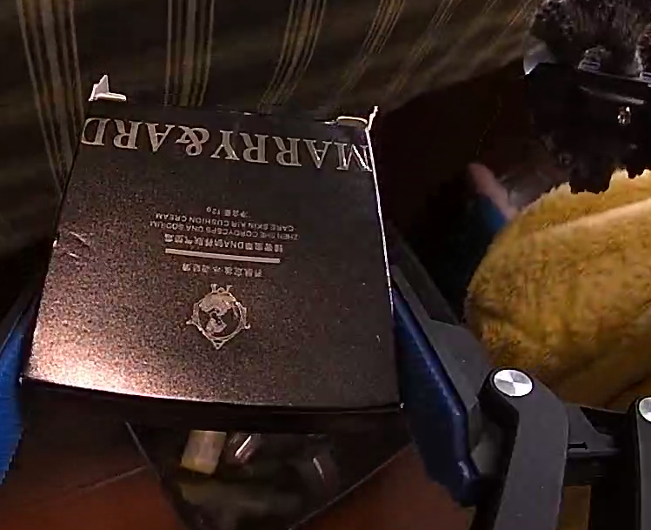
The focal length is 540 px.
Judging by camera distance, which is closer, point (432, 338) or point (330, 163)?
point (432, 338)

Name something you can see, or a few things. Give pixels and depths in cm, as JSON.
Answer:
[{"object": "flat black carton", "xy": [218, 251], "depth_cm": 10.3}]

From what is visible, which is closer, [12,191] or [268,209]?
[268,209]

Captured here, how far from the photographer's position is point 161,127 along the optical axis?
4.43 inches

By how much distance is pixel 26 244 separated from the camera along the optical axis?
24.0 cm

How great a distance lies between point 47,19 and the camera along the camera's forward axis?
10.6 centimetres

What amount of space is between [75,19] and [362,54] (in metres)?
0.12

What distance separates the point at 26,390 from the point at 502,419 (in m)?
0.08

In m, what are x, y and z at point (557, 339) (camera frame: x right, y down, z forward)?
(0.167, 0.060, 0.358)

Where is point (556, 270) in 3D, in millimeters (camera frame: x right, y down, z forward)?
(165, 11, 360)

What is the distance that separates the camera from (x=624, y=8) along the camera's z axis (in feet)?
0.42

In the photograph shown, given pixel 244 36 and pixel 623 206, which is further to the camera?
pixel 623 206

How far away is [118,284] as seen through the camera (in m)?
0.09

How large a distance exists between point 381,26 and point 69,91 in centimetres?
11.6

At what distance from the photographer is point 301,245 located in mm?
108

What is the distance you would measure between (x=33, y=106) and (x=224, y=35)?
0.06m

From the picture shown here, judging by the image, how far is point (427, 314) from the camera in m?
0.10

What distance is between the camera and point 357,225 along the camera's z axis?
11.4 centimetres
